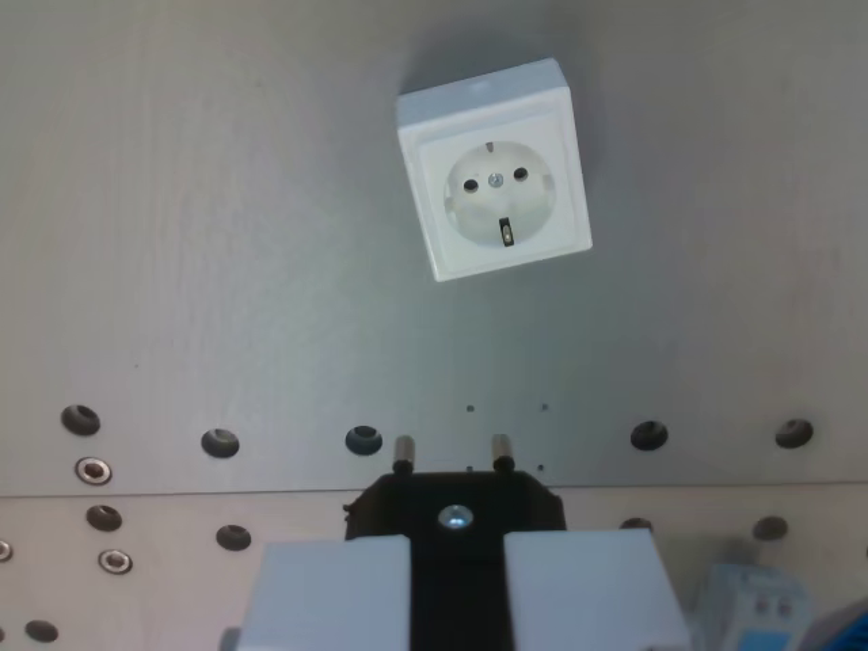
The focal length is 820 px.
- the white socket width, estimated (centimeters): 6.0
